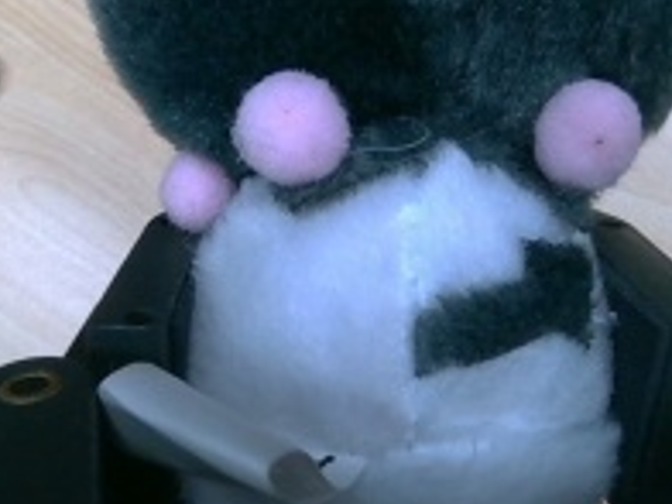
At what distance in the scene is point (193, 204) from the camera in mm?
76

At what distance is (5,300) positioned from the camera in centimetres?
27.8

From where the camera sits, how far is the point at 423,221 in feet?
0.21

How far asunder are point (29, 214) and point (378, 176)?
0.801ft

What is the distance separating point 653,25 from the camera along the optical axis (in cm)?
6.7

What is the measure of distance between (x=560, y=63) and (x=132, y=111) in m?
0.23

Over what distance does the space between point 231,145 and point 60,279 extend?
227mm

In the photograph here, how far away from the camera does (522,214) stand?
0.215 ft

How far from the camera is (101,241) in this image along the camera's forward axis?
0.903 ft

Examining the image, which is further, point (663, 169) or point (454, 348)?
point (663, 169)

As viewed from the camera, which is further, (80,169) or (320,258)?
(80,169)

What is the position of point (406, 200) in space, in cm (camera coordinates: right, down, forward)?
(0.6, -0.4, 6.3)

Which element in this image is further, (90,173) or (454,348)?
(90,173)

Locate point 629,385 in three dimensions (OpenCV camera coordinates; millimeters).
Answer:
(31, 14, 79)

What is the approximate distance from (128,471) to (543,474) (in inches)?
1.54

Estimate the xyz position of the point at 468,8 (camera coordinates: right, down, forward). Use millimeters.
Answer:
(11, -20, 62)

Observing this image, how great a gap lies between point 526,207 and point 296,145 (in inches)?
0.83

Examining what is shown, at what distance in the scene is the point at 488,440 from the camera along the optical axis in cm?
6.3

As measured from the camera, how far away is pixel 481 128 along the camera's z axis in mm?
66

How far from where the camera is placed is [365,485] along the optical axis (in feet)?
0.21
